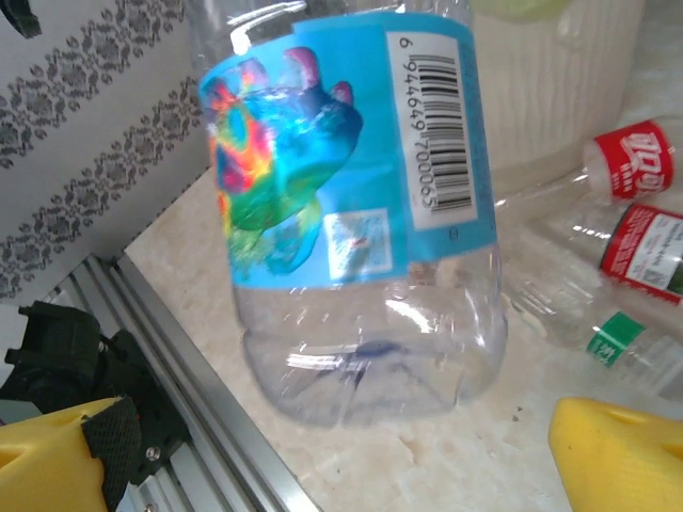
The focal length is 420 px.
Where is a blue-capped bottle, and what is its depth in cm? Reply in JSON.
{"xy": [343, 106], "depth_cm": 7.7}
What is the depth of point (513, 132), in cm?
35.9
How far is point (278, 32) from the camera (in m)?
0.078
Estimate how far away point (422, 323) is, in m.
0.084
